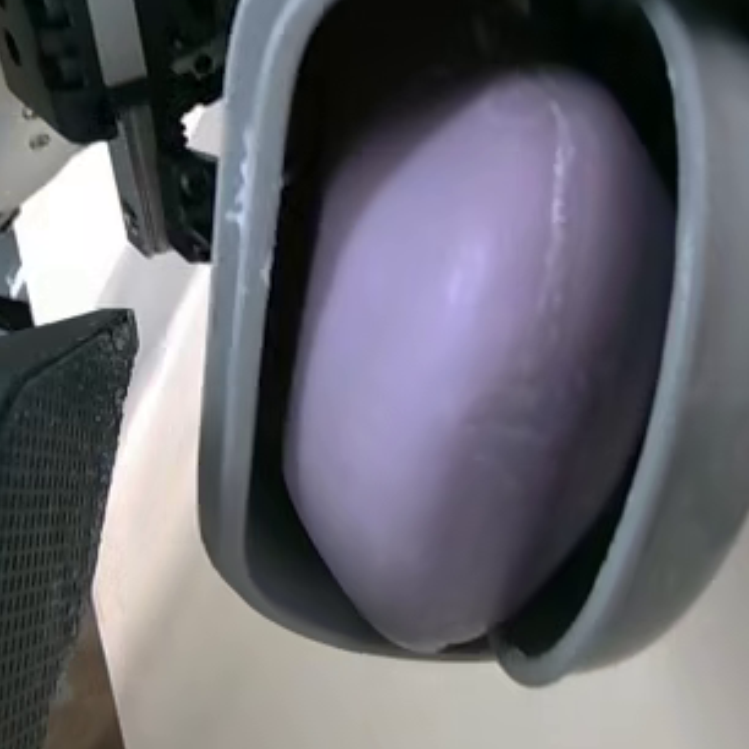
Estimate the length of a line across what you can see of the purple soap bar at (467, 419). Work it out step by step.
Real span ≈ 4.4 cm
Opposite edges: (429, 650), (526, 71)
Span in pixels = √((526 - 429)² + (650 - 71)²) = 587 px
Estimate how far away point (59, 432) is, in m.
0.076
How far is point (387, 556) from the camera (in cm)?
6.9
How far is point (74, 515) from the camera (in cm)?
7.9
